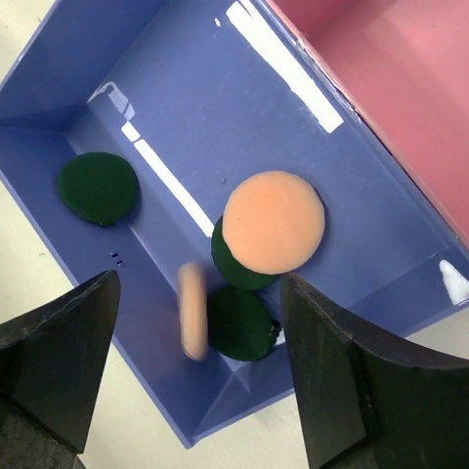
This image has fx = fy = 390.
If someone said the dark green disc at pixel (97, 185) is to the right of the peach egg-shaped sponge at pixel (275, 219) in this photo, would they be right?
no
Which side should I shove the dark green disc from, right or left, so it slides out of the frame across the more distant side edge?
left
